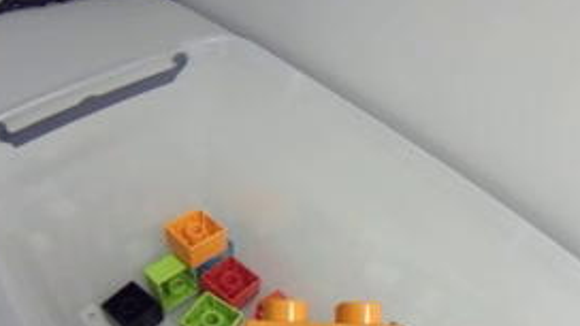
### Does the gap between the lens and the spot at pixel <308, 126> exceed 900 mm?
Nope

### Compare the depth of the spot at pixel <163, 207> and the spot at pixel <62, 35>. Which is farther?
The spot at pixel <62, 35>

### Which of the spot at pixel <28, 305> or the spot at pixel <148, 47> is the shorter distance from the camera?
The spot at pixel <28, 305>

### How far is the spot at pixel <308, 126> from the spot at pixel <133, 312>?
295 mm

### depth from camera for the spot at pixel <133, 312>
305 mm

### What depth does the camera see the spot at pixel <525, 224> at?
451 mm

### Straight-line distance, the spot at pixel <28, 305> to the spot at pixel <148, 47>?
413 mm

### Next, the distance between the spot at pixel <62, 35> and the spot at pixel <525, 224>.
673 mm

